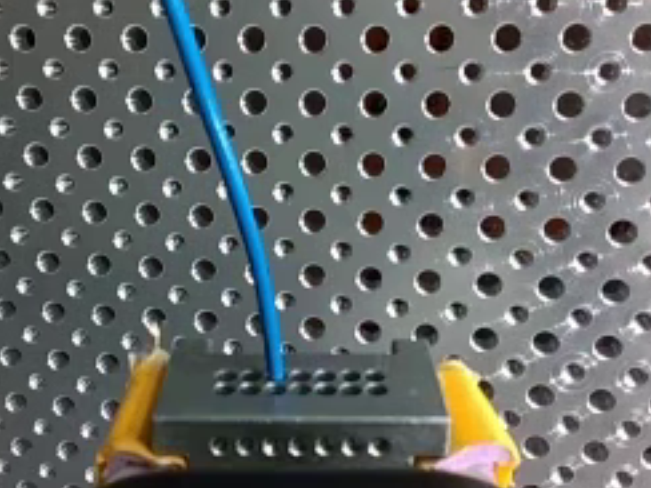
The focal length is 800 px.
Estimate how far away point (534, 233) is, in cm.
26.6
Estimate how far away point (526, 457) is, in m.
0.29
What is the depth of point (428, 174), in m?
0.27
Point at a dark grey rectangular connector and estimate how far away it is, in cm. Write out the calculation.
Location: (353, 414)
Opposite edges: (158, 405), (444, 405)
Apparent size = 444 - 158 = 286 px
Physical size ≈ 3.9 cm
Depth = focal length * physical size / apparent size = 800 * 3.9 / 286 = 10.9 cm
